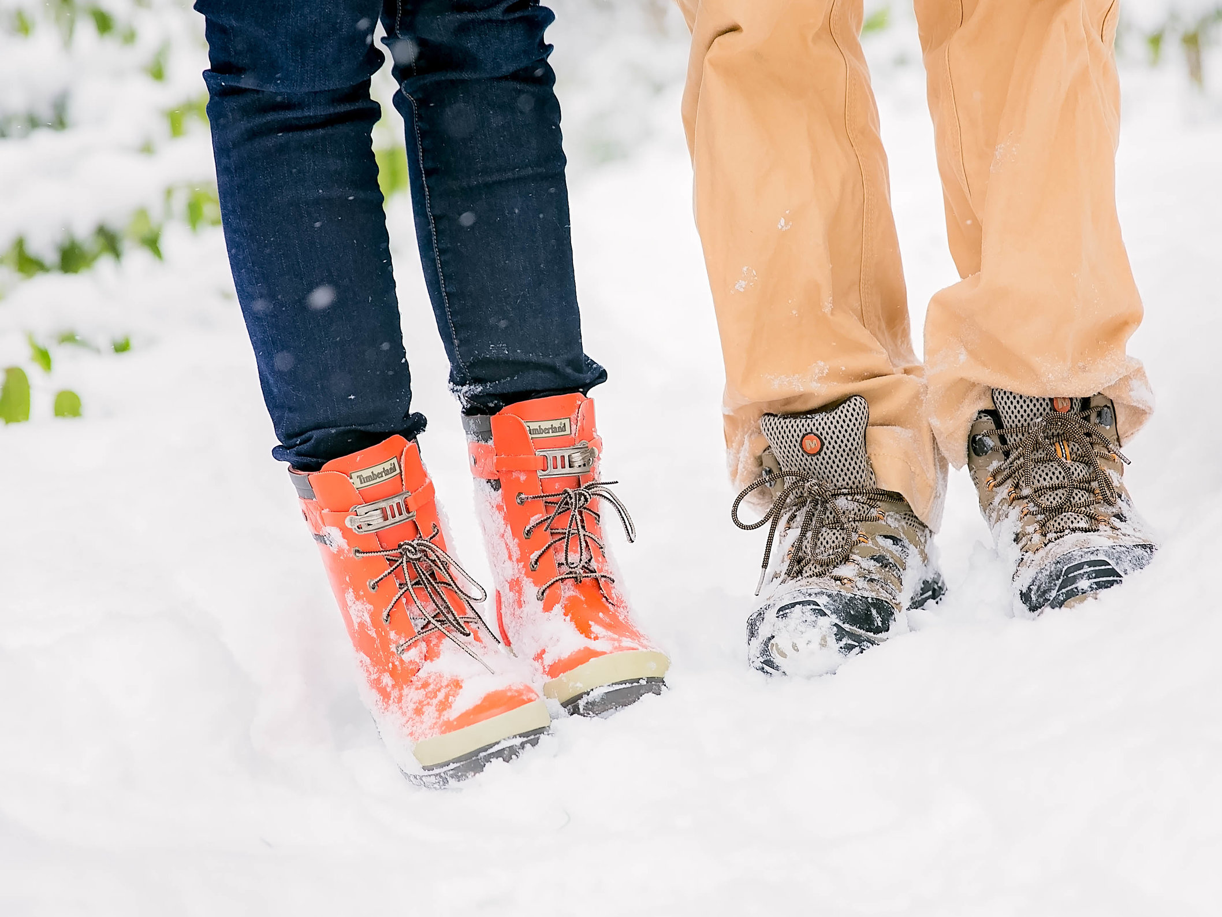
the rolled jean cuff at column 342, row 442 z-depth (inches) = 36.2
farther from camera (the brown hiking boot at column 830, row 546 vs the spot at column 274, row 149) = brown hiking boot at column 830, row 546
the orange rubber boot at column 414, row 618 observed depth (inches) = 36.8
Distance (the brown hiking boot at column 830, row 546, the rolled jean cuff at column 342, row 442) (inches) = 14.3
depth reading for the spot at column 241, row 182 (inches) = 34.3
